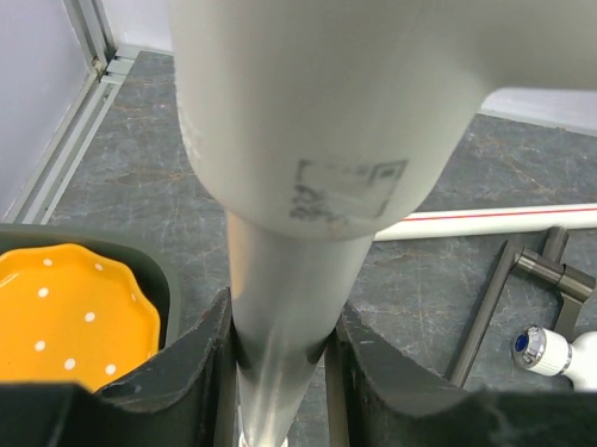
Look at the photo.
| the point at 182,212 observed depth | 46.1 cm. |
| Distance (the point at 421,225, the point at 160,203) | 25.8 cm. |
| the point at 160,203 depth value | 46.5 cm. |
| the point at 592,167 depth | 53.3 cm. |
